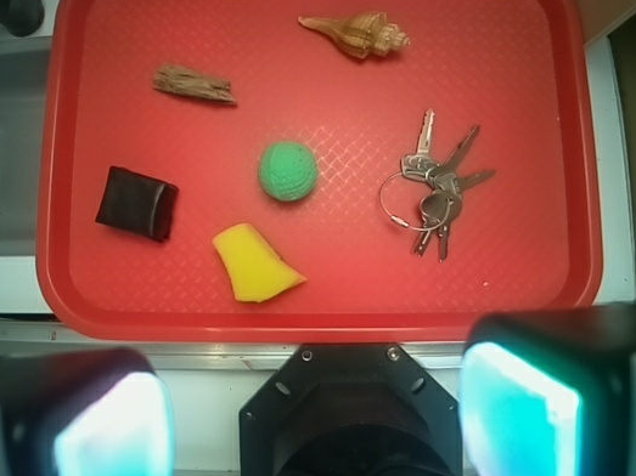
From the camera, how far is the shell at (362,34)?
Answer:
28.5 cm.
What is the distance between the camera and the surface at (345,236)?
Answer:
28.8 cm.
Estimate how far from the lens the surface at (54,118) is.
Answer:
28.0 cm.
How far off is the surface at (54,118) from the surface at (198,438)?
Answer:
25.5 cm.
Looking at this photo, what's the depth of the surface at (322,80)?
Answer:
29.5 cm.
